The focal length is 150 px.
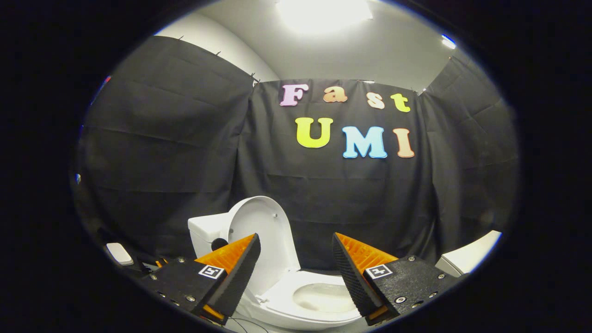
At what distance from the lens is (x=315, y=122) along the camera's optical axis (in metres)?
1.228

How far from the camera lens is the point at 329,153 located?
3.795ft

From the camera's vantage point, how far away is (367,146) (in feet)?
3.578

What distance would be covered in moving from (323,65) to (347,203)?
2170 millimetres

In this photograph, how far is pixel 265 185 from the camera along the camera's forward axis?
1.196 metres

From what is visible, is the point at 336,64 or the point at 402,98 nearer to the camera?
the point at 402,98

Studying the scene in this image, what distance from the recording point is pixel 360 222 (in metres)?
1.015

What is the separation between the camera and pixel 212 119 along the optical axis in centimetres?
97.0

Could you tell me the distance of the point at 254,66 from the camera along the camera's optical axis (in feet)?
4.851

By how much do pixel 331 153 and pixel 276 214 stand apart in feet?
2.544

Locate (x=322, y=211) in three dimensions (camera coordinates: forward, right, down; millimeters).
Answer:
(1103, 173, 381)

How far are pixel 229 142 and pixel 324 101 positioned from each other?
0.967m

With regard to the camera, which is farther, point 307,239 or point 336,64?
point 336,64

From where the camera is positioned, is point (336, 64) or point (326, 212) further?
point (336, 64)

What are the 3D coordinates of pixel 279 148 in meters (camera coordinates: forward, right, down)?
(1.213, -0.174, -0.189)

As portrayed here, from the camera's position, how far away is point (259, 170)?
1212mm

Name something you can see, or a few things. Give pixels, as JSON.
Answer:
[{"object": "white toilet", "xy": [296, 305]}, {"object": "white tank", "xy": [206, 231]}]

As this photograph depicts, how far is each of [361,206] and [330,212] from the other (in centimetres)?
24.9
